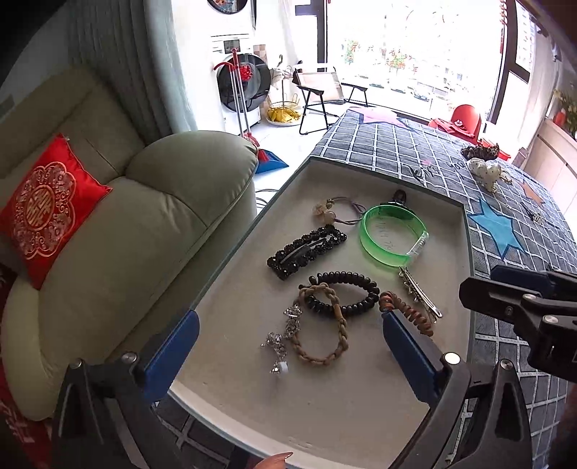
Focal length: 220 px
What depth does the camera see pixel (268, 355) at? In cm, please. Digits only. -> 15.4
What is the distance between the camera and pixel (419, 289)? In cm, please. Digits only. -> 17.2
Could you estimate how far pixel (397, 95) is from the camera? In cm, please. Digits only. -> 156.1
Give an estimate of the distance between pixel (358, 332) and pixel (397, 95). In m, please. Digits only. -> 2.258
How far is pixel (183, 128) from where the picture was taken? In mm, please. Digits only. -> 690
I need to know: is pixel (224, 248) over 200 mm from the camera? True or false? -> true
